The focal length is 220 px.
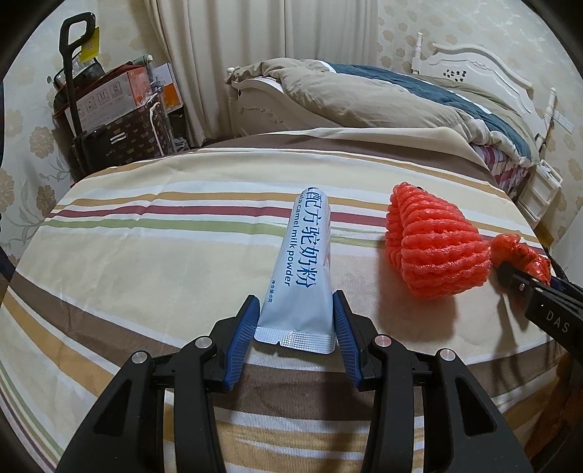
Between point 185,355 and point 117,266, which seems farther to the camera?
point 117,266

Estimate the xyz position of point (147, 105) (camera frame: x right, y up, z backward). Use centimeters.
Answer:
(-61.5, 58.7, -65.6)

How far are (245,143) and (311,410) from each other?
293mm

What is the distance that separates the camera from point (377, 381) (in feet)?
0.20

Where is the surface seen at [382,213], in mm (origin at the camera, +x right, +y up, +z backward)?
(78, 27, -184)

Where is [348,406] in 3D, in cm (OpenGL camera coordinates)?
(2.9, -8.4, -9.1)

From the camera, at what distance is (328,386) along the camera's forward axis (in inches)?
3.92

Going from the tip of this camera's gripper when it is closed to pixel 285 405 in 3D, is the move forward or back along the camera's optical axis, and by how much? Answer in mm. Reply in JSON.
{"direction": "back", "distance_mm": 37}

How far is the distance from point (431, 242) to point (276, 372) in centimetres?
10.4

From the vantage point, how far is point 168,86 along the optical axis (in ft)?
3.32

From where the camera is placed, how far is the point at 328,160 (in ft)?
0.79

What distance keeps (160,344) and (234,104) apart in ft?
5.19

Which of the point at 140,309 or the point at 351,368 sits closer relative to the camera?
the point at 351,368

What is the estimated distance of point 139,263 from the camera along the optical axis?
0.15 m

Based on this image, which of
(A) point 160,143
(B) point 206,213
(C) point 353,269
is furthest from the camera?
(A) point 160,143

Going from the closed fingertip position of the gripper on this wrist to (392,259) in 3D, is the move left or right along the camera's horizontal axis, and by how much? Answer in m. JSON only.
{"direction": "right", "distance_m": 0.061}

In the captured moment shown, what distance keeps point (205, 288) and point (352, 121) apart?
402 millimetres

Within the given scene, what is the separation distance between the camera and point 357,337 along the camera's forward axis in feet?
0.26

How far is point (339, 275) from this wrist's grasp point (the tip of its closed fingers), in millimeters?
37

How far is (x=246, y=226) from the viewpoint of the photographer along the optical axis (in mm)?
175

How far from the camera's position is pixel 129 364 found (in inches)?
2.18

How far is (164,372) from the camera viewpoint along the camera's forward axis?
60 millimetres

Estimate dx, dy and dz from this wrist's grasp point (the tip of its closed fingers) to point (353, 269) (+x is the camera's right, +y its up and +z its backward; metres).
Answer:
(0.041, 0.018, -0.017)

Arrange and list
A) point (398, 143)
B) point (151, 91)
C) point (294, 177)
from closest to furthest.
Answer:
point (294, 177), point (398, 143), point (151, 91)

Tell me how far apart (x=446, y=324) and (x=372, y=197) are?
13.1 cm

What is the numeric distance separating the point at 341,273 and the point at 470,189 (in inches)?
9.18
